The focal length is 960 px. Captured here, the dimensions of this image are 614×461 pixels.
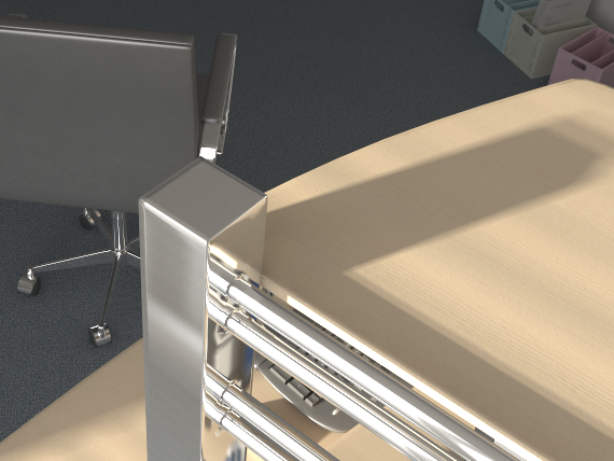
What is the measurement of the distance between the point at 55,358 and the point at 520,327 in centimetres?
196

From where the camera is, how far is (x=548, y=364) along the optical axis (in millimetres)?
770

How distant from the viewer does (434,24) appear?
13.0 ft

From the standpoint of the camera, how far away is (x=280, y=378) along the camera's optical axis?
164cm

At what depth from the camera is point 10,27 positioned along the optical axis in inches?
71.7

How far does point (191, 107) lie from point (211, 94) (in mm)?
238

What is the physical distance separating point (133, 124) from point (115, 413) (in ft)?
2.35

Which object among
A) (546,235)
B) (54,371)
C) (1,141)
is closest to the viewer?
(546,235)

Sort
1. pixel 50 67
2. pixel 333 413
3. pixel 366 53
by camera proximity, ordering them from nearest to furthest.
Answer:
pixel 333 413
pixel 50 67
pixel 366 53

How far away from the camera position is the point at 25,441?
4.99ft

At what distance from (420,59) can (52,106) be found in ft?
6.67

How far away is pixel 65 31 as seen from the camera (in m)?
1.82

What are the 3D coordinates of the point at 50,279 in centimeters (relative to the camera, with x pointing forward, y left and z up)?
(275, 75, -14)

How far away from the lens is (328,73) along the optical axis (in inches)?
143

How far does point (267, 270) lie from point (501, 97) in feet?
9.65

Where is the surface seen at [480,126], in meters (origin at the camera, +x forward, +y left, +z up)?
(0.99, -0.18, 0.11)

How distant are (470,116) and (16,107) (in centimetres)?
132

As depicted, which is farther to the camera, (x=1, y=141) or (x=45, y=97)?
(x=1, y=141)

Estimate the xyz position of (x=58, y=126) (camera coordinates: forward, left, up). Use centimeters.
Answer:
(208, 55, 23)

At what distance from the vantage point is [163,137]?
2.08 meters

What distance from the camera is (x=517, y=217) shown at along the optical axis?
89 centimetres

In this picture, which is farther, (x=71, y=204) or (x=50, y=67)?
(x=71, y=204)

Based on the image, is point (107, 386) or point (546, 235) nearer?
point (546, 235)
